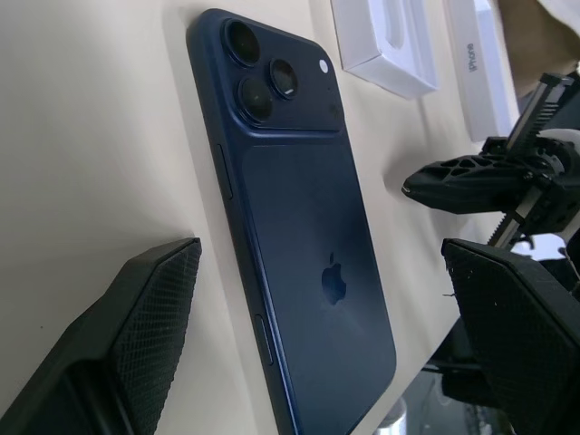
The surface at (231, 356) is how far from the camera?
around 10.6 centimeters
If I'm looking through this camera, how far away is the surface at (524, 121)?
around 19.4 centimeters
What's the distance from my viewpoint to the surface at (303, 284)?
around 12.1 centimeters
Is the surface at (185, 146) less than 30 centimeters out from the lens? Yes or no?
yes
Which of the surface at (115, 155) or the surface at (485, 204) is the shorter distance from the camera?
the surface at (115, 155)
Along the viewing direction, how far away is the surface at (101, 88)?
around 8.8 centimeters
